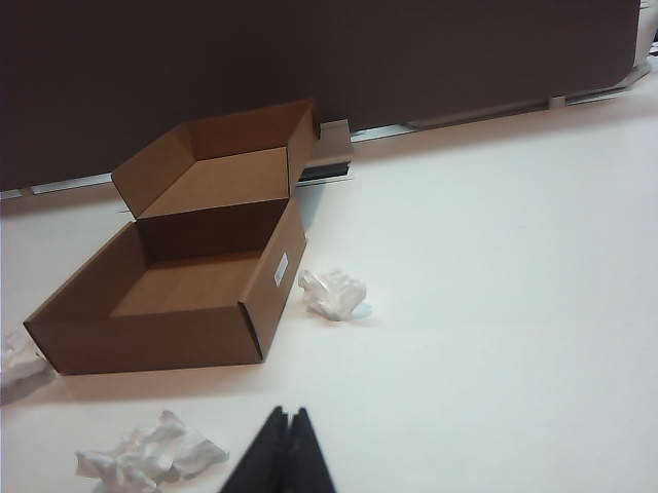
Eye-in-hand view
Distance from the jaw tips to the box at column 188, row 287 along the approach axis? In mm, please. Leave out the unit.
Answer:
343
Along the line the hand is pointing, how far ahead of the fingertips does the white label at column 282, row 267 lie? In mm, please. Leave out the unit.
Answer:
305
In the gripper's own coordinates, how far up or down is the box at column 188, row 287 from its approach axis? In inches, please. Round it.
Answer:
9 down
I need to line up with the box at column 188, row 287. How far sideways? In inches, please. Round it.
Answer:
6 to the left
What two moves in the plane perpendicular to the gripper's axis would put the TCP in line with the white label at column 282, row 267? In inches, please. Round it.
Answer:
2 to the left and 7 down
